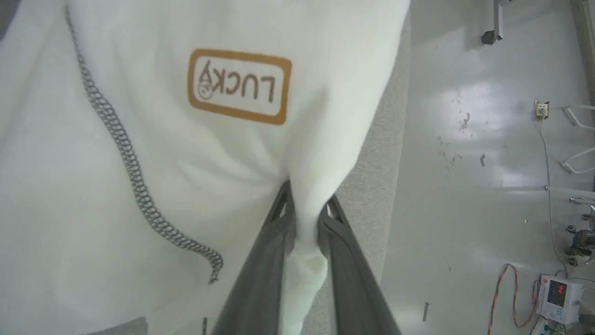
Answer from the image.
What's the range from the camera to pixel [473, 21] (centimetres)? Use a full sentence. The camera is separated from pixel [473, 21] by 99.4 cm.
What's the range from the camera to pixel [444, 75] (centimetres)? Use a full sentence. The camera is separated from pixel [444, 75] by 89.0 cm.
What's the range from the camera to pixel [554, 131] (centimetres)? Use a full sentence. The camera is separated from pixel [554, 131] by 140.0 cm.
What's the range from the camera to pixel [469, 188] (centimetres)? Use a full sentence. The camera is separated from pixel [469, 188] by 95.6 cm.
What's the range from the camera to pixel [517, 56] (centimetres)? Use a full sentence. The camera is separated from pixel [517, 56] by 117.3 cm.
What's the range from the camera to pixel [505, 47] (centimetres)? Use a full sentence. The camera is separated from pixel [505, 47] by 112.0 cm.
